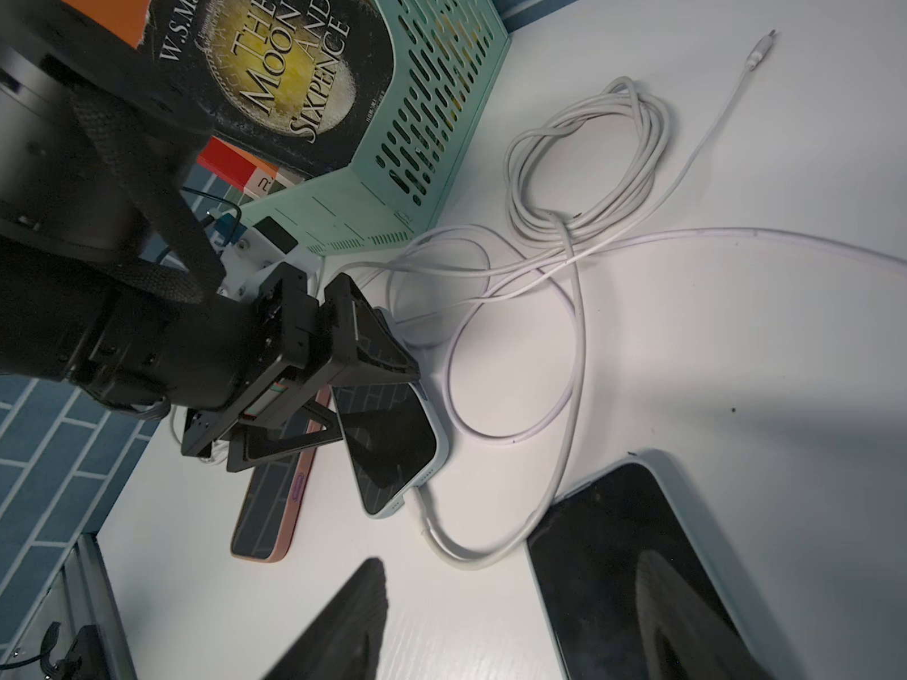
planar gripper move to the connector at (766, 41): 6.6 inches right / 5.7 inches up
planar gripper move to the black gold-lettered book: 7.1 inches left / 5.6 inches up
lateral move to align with the phone at (395, 437): 2.9 inches left
